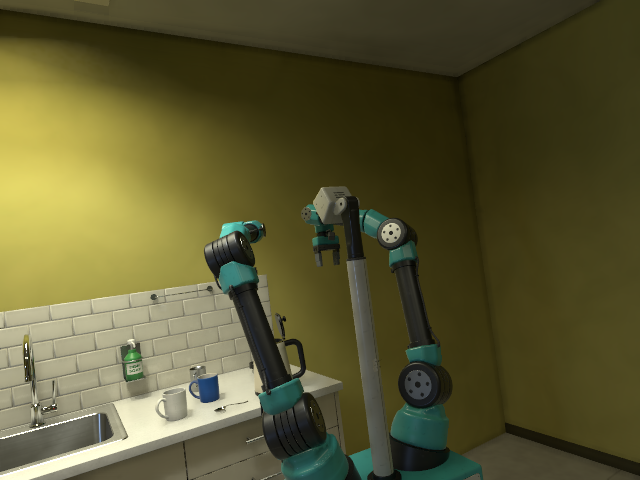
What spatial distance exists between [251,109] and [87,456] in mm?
1731

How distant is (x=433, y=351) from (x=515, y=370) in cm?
211.1

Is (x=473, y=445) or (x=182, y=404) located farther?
(x=473, y=445)

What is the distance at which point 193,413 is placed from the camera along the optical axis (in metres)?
1.585

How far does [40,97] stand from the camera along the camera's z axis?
6.050 ft

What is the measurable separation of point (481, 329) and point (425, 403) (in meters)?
2.077

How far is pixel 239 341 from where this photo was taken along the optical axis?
7.144 ft

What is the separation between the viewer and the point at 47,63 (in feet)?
6.133

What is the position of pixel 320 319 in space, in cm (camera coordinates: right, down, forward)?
(0.3, 44.4, 243.1)

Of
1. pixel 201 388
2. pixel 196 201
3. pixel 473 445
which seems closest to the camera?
pixel 201 388

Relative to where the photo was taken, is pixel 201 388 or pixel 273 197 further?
pixel 273 197

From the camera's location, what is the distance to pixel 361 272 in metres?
1.126

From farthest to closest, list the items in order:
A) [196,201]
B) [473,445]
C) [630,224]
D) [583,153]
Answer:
[473,445]
[583,153]
[630,224]
[196,201]

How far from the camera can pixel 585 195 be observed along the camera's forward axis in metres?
2.512

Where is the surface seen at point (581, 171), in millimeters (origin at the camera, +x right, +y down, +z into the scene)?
(1513, -396, 2519)

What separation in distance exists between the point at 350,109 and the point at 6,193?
5.996 ft

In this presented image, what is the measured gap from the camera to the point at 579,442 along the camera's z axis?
267.2cm

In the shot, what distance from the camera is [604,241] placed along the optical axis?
8.027ft

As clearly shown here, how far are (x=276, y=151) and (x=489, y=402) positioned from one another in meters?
2.266

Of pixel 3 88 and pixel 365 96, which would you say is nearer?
pixel 3 88

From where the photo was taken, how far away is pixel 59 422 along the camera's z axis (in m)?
1.672

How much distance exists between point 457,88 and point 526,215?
3.527 feet

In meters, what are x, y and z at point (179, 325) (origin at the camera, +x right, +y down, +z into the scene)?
(-0.658, 0.400, 2.038)
